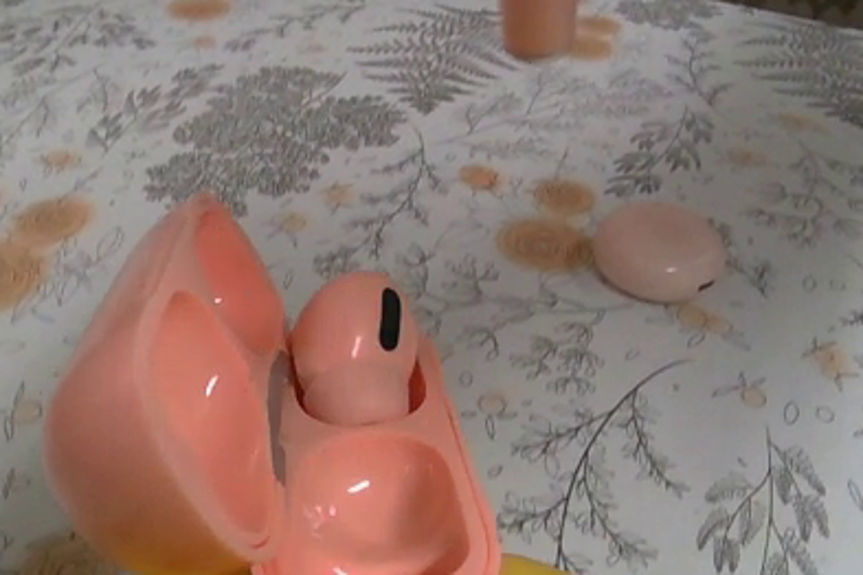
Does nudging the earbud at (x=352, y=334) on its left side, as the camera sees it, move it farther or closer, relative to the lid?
farther
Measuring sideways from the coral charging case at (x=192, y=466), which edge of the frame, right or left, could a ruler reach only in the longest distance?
right
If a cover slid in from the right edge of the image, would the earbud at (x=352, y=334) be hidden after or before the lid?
before
